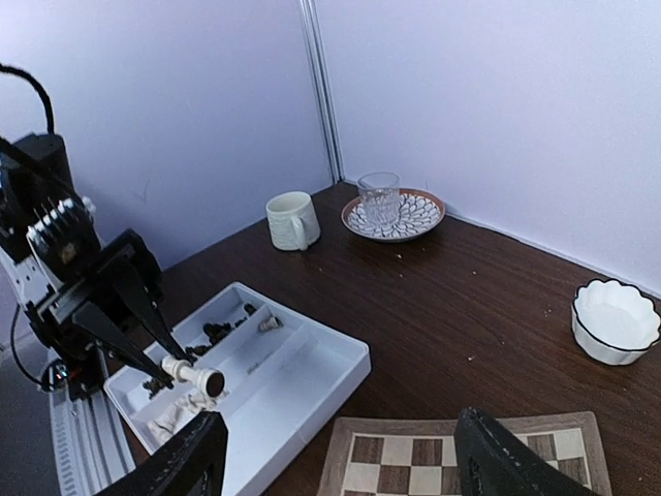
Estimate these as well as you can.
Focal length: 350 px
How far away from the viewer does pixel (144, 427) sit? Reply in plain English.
The z-distance from the camera to pixel (144, 427) is 36.4 centimeters.

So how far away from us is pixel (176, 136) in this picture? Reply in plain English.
Seen from the camera, pixel (176, 136) lies at a depth of 68.3 centimeters.

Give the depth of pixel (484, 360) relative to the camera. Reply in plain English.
Pixel (484, 360) has a depth from the camera of 40.0 centimeters.

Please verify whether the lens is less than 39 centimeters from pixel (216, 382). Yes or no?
yes

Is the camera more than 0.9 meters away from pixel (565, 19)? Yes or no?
no

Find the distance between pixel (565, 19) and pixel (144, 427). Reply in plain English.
Pixel (565, 19) and pixel (144, 427) sit about 83.2 centimeters from each other.

